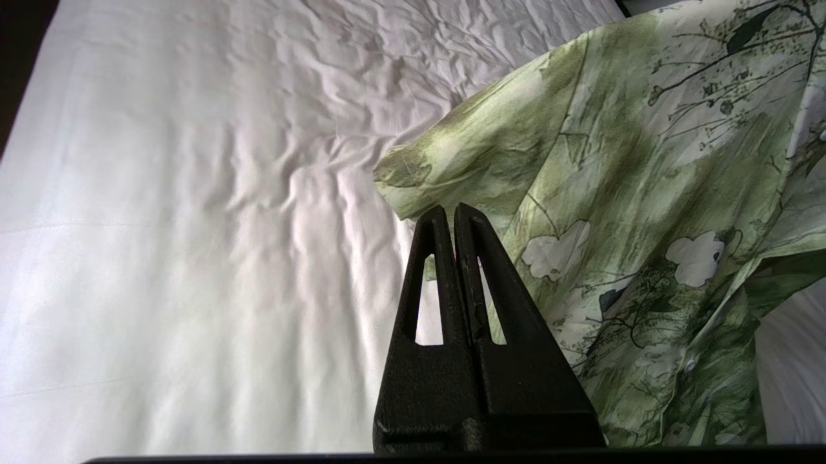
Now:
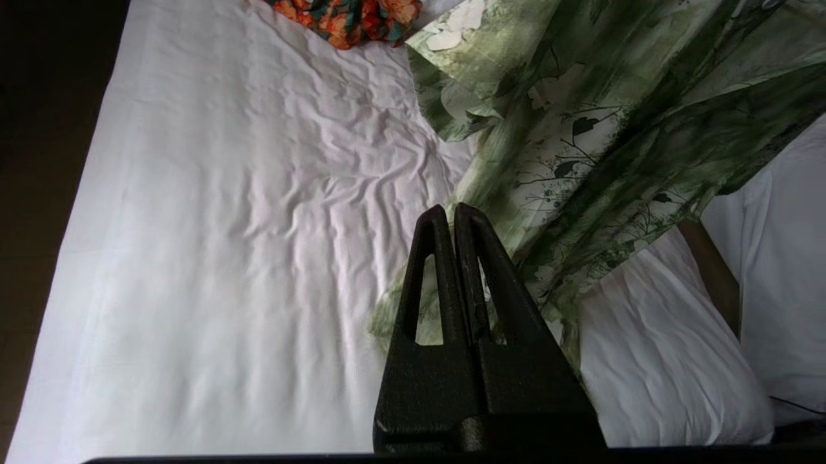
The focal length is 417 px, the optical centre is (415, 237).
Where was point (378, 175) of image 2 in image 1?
[395, 134]
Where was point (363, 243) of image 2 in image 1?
[381, 216]
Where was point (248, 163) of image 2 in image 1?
[230, 118]
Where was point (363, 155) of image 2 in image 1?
[376, 110]
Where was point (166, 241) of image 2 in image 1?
[119, 218]
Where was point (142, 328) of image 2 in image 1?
[82, 336]
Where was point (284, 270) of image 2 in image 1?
[280, 253]
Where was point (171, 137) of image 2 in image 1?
[130, 86]
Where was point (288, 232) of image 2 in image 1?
[284, 203]
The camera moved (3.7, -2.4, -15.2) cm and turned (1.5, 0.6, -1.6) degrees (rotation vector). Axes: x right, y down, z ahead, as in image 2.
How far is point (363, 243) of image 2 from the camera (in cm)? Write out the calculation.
Match in image 1: (381, 216)
Lens distortion: small
With the camera's turn undone = (381, 216) rotated by (-1.5, -0.6, 1.6) degrees = (377, 226)
Shift in y = 226 − 243 = -17 px
Pixels from centre = 226 − 237 = -11 px
Depth = (focal length × move down − pixels from centre × move ahead) / shift = (417 × (-2.4) − (-11) × (-15.2)) / (-17) = (-1000.8 − 167.2) / (-17) = -1168 / (-17) = 68.7 cm
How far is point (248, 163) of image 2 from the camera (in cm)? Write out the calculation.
Match in image 1: (230, 118)
Lens distortion: small
With the camera's turn undone = (230, 118) rotated by (-1.5, -0.6, 1.6) degrees = (229, 124)
Shift in y = 124 − 163 = -39 px
Pixels from centre = 124 − 237 = -113 px
Depth = (focal length × move down − pixels from centre × move ahead) / shift = (417 × (-2.4) − (-113) × (-15.2)) / (-39) = (-1000.8 − 1717.6) / (-39) = -2718.4 / (-39) = 69.7 cm
